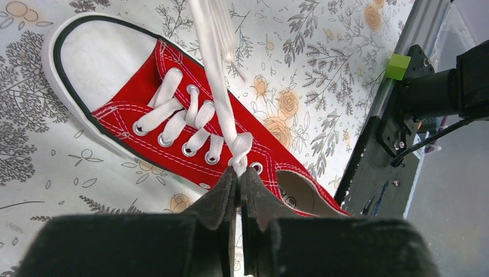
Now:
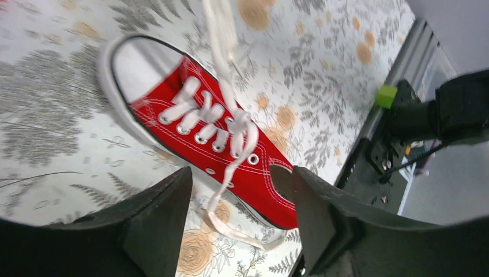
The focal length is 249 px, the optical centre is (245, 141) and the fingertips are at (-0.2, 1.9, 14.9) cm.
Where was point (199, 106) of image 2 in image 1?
[185, 107]
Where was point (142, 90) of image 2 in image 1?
[105, 94]
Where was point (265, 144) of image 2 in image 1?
[269, 149]
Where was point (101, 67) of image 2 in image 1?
[46, 64]
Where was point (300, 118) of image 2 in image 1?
[305, 102]
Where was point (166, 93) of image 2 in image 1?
[139, 94]
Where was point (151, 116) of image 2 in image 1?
[122, 126]
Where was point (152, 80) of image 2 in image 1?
[117, 78]
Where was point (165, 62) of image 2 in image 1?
[134, 51]
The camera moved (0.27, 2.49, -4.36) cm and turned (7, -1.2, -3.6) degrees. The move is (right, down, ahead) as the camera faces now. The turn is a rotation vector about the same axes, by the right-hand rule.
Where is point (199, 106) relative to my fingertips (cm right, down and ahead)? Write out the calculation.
Same point in image 1: (185, 107)
Lens distortion: small
Without the rotation = (185, 107) rotated by (-7, 1.2, 3.6) degrees = (192, 134)
Shift in y = 134 - 106 = 28 px
Pixels from centre = 134 - 141 = -7 px
Depth = (focal length · move down - pixels from centre · move ahead) / shift = (249 · 2.49 - (-7) · (-4.36)) / 28 = (620.01 - 30.52) / 28 = 589.49 / 28 = 21.1 cm
Right of the camera = (x - centre x) · depth / focal length = (199 - 245) · 21.1 / 249 = -3.9 cm
Down from the camera = (y - centre y) · depth / focal length = (106 - 141) · 21.1 / 249 = -3.0 cm
From the fingertips = (right, down, depth) - fingertips = (-3.9, -3.0, 21.1) - (-0.2, 1.9, 14.9) = (-3.7, -4.9, 6.2) cm
Between the fingers? no
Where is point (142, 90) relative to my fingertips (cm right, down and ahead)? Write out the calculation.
Same point in image 1: (105, 94)
Lens distortion: small
Without the rotation = (105, 94) rotated by (-7, 1.2, 3.6) degrees = (116, 117)
Shift in y = 117 - 90 = 27 px
Pixels from centre = 117 - 141 = -24 px
Depth = (focal length · move down - pixels from centre · move ahead) / shift = (249 · 2.49 - (-24) · (-4.36)) / 27 = (620.01 - 104.64) / 27 = 515.37 / 27 = 19.1 cm
Right of the camera = (x - centre x) · depth / focal length = (142 - 245) · 19.1 / 249 = -7.9 cm
Down from the camera = (y - centre y) · depth / focal length = (90 - 141) · 19.1 / 249 = -3.9 cm
From the fingertips = (right, down, depth) - fingertips = (-7.9, -3.9, 19.1) - (-0.2, 1.9, 14.9) = (-7.7, -5.8, 4.2) cm
Between the fingers? no
